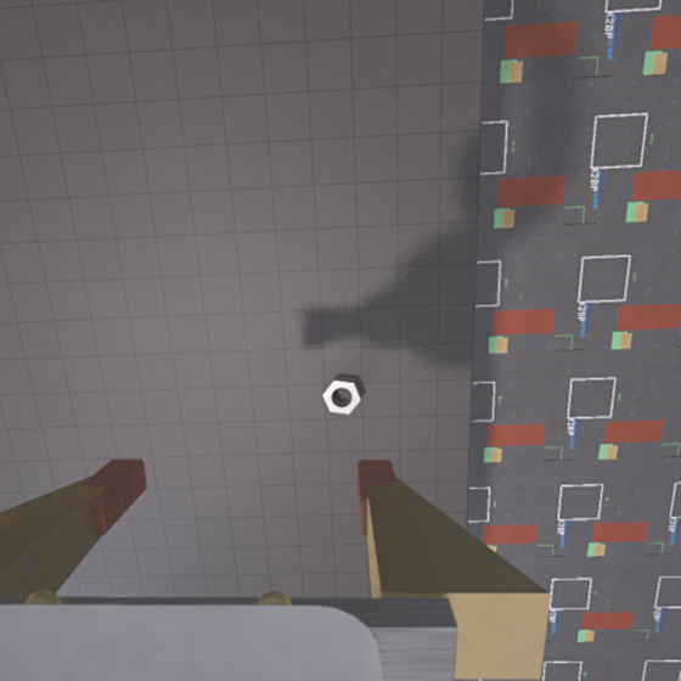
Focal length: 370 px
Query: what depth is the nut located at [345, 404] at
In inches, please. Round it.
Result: 9
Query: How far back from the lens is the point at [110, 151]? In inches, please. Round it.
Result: 8
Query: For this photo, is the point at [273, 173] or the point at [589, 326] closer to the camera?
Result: point at [273, 173]
